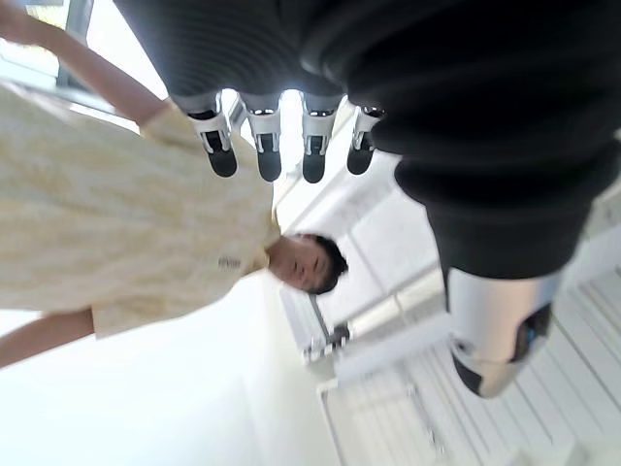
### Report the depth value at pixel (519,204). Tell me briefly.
Approximately 3.0 inches.

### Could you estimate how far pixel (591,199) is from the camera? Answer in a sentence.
Pixel (591,199) sits about 2.5 inches away.

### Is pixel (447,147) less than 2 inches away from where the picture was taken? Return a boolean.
False

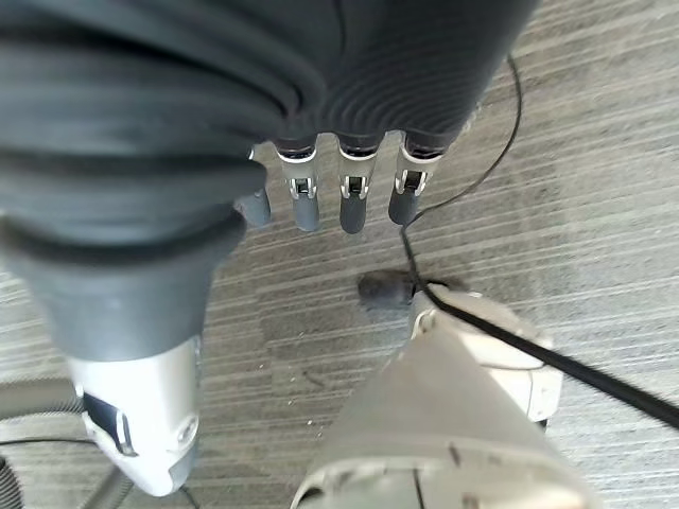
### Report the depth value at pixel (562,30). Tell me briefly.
Approximately 19.5 inches.

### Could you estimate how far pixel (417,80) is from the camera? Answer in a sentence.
Pixel (417,80) sits about 2.8 inches away.

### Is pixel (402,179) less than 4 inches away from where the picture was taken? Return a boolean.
False

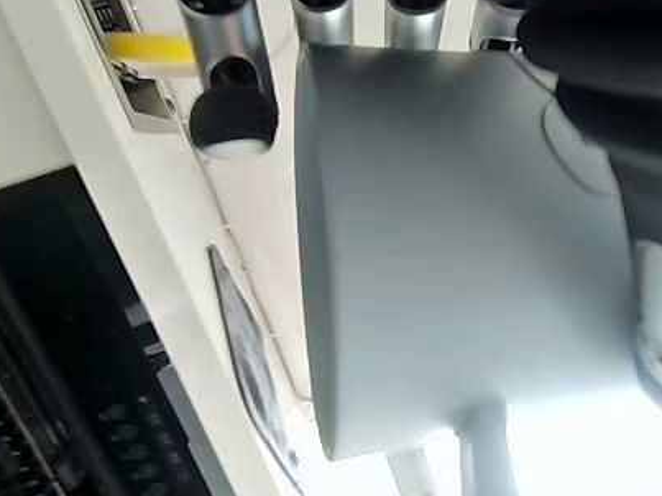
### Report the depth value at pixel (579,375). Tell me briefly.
Approximately 3.4 inches.

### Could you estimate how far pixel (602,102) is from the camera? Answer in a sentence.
Pixel (602,102) sits about 2.3 inches away.

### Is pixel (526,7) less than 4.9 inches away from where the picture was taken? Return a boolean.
True

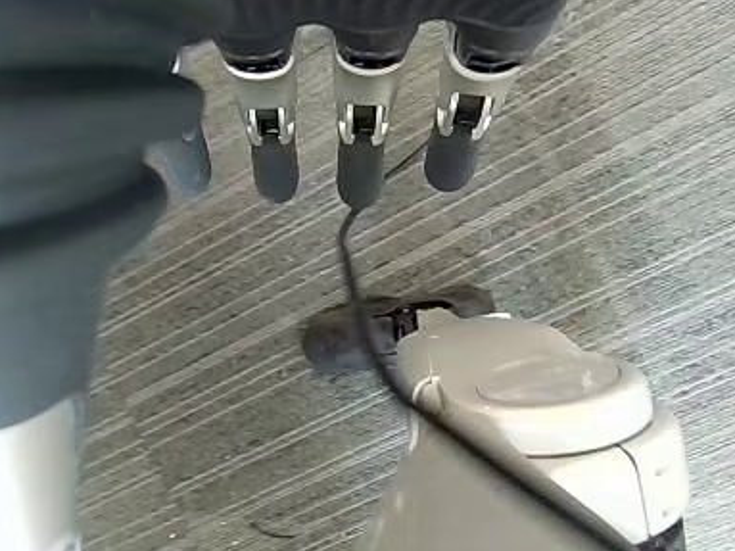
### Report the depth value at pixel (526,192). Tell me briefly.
Approximately 22.2 inches.

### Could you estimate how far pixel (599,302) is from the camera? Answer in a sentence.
Pixel (599,302) sits about 22.3 inches away.

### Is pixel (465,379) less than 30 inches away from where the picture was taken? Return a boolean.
True

